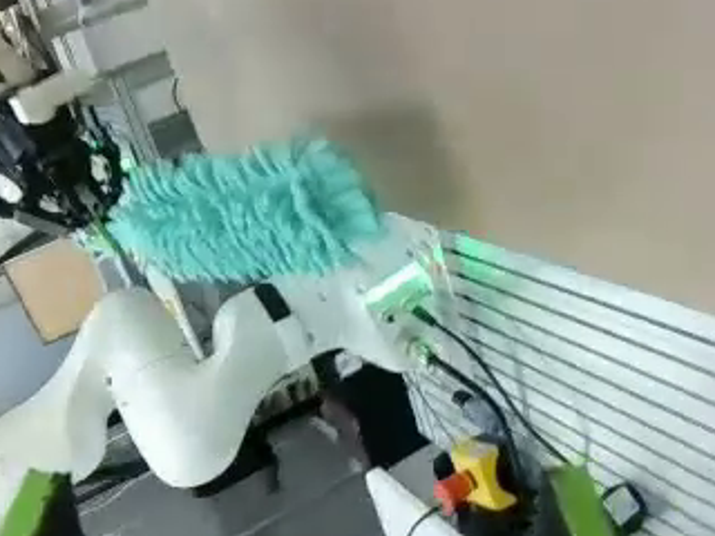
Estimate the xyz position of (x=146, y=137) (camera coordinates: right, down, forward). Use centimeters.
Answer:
(-62.2, -38.8, 230.6)

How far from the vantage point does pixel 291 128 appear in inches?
29.72

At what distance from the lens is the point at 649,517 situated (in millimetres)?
761

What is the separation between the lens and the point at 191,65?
3.100 feet

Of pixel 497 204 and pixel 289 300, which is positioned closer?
pixel 497 204

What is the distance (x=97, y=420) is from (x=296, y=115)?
413 millimetres

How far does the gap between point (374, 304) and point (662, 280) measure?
0.55 meters

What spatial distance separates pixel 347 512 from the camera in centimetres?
436.6

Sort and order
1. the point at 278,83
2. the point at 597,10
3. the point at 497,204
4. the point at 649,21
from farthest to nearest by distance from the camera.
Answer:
1. the point at 278,83
2. the point at 497,204
3. the point at 597,10
4. the point at 649,21

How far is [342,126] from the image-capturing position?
26.03 inches

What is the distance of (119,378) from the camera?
853mm

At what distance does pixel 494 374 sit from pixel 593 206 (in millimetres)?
525

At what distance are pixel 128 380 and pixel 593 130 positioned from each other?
0.61 metres

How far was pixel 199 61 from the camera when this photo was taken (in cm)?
91.6

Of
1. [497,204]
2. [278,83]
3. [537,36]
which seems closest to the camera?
[537,36]

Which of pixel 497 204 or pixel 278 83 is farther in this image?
pixel 278 83

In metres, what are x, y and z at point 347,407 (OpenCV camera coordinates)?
(-0.028, 0.431, 2.463)

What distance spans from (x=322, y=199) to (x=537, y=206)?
0.14 m

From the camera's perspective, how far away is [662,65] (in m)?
0.34

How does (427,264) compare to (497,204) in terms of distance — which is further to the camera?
(427,264)

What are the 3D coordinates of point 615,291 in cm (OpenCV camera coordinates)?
(22.3, 2.0, 67.1)

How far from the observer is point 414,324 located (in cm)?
93.9

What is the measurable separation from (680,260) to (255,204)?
0.958 feet
